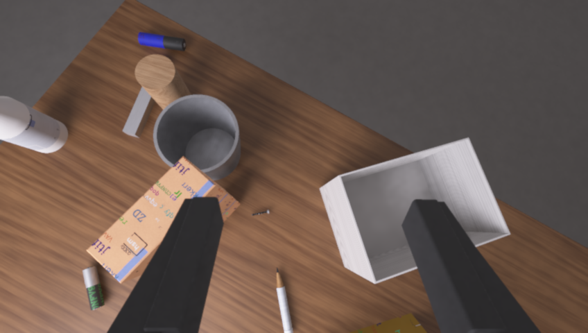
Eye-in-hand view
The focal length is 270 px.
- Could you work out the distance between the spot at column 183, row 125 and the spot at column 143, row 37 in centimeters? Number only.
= 16.6
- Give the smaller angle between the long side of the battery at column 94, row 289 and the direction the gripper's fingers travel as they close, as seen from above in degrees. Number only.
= 70
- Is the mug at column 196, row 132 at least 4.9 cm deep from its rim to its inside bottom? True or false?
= true
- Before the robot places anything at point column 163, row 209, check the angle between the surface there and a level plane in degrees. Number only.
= 0
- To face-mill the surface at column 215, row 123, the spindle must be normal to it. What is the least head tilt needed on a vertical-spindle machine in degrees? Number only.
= 85
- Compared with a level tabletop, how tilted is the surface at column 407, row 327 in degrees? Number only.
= 65
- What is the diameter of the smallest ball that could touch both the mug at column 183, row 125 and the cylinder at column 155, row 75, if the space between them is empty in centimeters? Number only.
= 2.6
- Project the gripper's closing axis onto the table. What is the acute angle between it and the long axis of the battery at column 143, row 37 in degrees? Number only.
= 5
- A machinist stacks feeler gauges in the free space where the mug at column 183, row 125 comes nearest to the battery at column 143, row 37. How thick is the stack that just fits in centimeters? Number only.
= 12.6
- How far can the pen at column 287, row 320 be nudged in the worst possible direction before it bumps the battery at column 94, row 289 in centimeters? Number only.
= 21.6
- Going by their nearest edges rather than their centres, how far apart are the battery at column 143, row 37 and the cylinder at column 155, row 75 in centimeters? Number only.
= 5.9
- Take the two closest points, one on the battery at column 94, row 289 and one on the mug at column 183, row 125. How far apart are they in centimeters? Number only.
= 13.8
